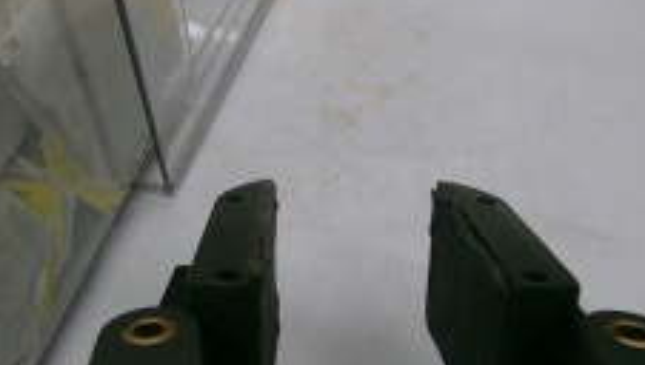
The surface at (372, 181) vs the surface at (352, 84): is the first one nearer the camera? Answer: yes
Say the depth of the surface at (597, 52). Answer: 206 mm
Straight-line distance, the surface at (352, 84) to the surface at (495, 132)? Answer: 46 mm
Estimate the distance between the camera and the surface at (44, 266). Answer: 123 mm
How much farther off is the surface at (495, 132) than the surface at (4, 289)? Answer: 67 mm
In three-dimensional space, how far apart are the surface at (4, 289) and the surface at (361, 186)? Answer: 89 mm
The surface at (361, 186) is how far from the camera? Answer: 166 mm
